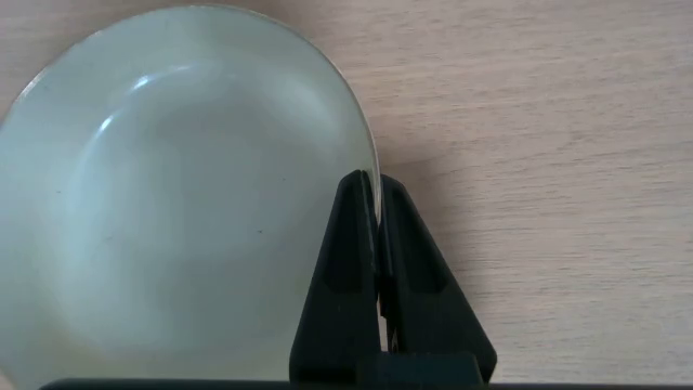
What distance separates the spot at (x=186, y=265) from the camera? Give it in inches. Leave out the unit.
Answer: 5.7
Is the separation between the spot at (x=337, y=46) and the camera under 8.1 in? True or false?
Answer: true
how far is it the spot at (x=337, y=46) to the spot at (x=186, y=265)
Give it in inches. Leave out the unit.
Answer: 4.4
